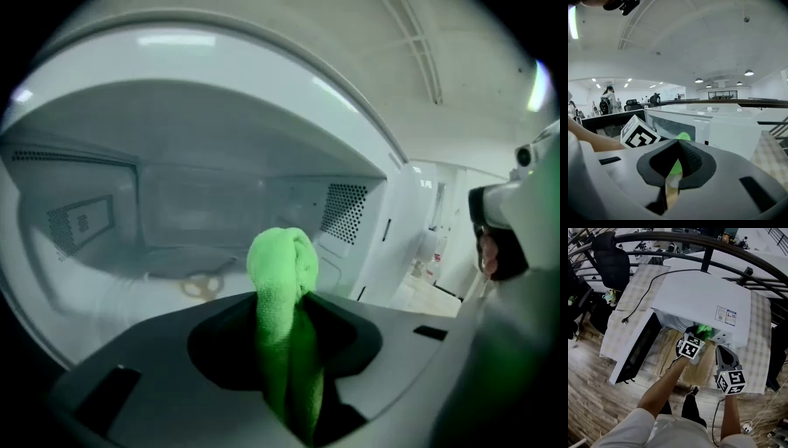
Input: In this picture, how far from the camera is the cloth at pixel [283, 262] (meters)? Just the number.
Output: 0.086
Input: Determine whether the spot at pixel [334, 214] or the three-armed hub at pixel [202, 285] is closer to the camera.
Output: spot at pixel [334, 214]
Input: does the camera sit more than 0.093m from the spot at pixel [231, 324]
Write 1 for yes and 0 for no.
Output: 0
